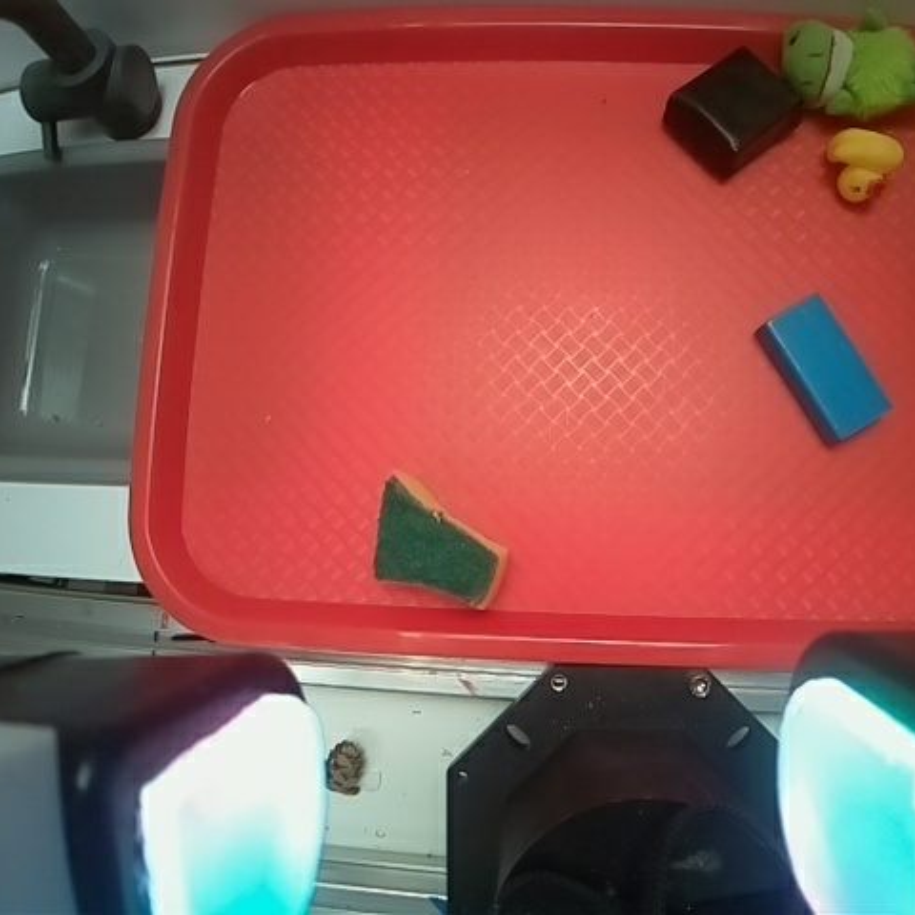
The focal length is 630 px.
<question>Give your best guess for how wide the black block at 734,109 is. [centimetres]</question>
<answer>Looks like 5.4 centimetres.</answer>
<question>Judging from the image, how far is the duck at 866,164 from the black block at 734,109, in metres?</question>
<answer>Somewhere around 0.065 metres.</answer>
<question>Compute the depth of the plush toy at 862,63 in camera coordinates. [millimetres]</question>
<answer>Roughly 270 millimetres from the viewpoint.</answer>
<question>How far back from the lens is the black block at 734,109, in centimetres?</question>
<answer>About 27.8 centimetres from the camera.</answer>
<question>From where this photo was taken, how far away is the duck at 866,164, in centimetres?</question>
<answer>Maybe 27.3 centimetres.</answer>
